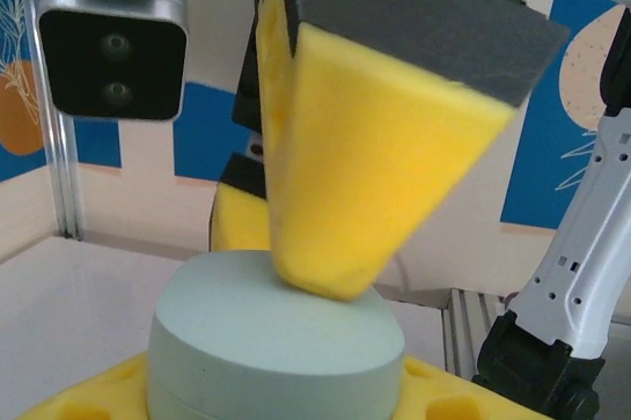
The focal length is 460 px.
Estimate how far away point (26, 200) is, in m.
0.819
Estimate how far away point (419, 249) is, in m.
0.730
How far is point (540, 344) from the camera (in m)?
0.371
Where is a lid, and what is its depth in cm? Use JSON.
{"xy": [263, 355], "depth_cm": 5.8}
